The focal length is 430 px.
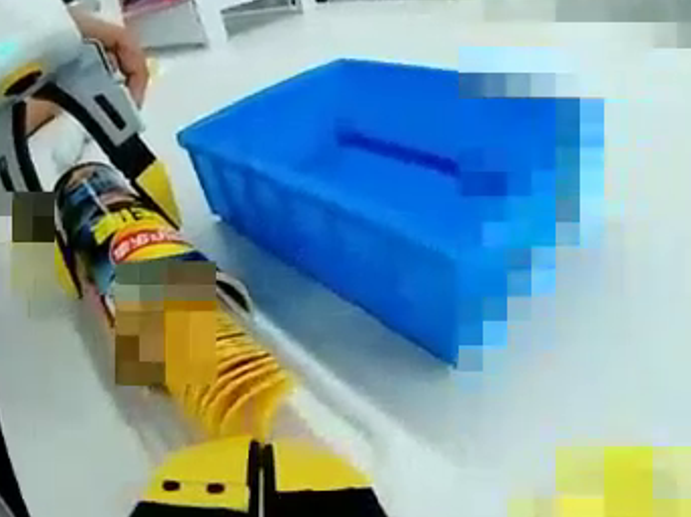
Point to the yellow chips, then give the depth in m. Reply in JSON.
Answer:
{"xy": [209, 370], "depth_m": 0.141}

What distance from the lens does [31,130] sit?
681 millimetres

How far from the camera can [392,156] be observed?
338mm

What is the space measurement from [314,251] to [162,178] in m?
0.110

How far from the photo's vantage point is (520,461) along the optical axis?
0.150m

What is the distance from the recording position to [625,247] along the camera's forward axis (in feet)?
0.753

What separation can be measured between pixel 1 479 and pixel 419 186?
397 millimetres

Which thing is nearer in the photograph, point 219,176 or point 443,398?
point 443,398

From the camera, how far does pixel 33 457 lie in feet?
0.535

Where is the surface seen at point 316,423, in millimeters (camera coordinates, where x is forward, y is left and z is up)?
(178, 11, -73)

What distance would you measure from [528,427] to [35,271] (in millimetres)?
373

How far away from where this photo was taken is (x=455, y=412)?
6.81 inches

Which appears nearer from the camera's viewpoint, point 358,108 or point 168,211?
point 168,211

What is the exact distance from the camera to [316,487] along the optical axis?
0.083 m

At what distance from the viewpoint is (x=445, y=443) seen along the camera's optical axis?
0.163 meters

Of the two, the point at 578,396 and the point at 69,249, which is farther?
the point at 69,249

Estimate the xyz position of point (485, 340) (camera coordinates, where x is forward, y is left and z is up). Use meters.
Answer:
(0.199, -0.070, -0.040)

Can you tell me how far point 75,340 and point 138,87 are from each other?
6.69 inches
